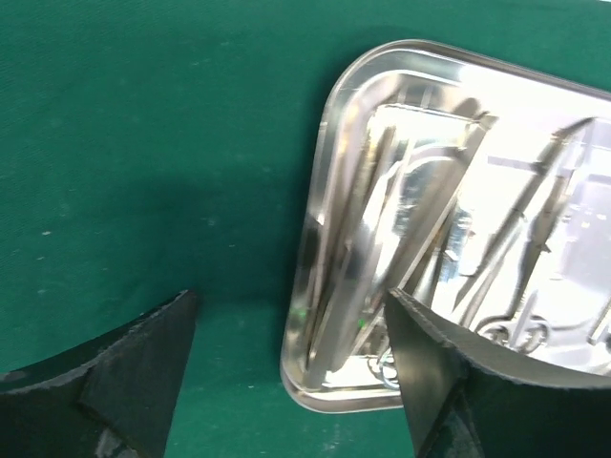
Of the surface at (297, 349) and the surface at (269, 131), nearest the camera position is the surface at (269, 131).
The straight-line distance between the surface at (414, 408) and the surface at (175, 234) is 101 mm.
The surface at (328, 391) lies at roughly 181 mm from the camera.
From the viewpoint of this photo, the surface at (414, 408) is 109 mm away.
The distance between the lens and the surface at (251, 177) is 140 mm.
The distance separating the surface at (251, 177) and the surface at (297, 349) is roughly 80 mm.
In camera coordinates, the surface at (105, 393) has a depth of 79 mm.
